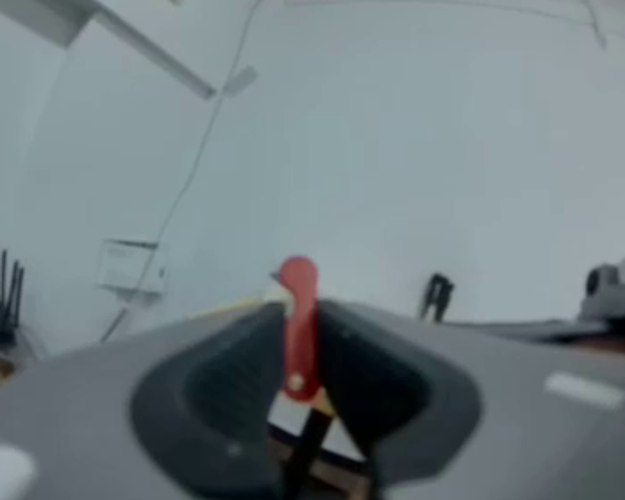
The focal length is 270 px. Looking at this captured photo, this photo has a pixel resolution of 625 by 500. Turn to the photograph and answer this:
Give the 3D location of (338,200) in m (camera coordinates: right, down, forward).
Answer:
(0.101, -0.186, 1.026)

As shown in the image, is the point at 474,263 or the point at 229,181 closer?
the point at 474,263

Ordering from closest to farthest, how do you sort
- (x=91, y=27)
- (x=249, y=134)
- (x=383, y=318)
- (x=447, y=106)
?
1. (x=383, y=318)
2. (x=91, y=27)
3. (x=447, y=106)
4. (x=249, y=134)

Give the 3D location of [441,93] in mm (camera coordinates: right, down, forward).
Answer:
(524, -580, 877)

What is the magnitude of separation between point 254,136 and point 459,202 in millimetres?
903

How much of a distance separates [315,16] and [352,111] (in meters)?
0.609

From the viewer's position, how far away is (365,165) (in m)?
0.989

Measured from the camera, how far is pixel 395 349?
0.077m

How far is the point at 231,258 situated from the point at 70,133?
0.797m

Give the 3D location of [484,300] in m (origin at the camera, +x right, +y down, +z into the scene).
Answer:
(0.591, 0.201, 0.886)

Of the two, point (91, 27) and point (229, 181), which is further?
point (229, 181)

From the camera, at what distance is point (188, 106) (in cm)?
101.6

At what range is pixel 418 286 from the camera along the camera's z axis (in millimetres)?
953

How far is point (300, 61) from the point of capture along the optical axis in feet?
3.438

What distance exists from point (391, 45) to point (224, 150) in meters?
0.926

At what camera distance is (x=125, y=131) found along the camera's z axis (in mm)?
803

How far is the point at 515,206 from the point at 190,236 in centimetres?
136.7

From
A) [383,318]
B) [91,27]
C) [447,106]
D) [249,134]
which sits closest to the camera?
[383,318]

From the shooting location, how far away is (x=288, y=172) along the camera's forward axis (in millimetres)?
1084

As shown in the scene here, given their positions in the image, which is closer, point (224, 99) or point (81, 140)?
point (81, 140)

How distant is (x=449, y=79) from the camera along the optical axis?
0.862 m

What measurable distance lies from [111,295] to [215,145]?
32.94 inches

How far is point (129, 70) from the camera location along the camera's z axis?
27.53 inches
